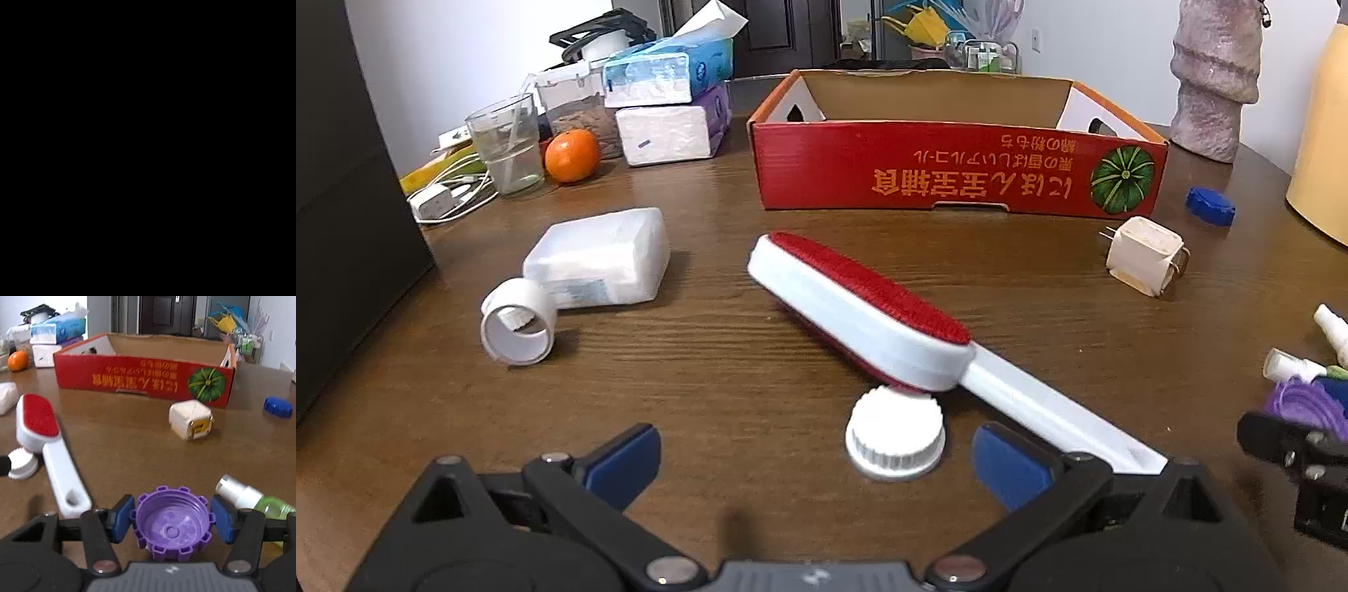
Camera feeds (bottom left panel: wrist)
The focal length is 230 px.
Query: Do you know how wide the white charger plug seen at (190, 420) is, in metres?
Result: 0.058 metres
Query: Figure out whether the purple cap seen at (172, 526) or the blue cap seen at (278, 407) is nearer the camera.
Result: The purple cap
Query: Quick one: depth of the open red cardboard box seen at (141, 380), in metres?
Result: 0.366 metres
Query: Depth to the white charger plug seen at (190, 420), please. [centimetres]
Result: 27.1 centimetres
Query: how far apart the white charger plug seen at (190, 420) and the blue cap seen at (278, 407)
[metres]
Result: 0.187 metres
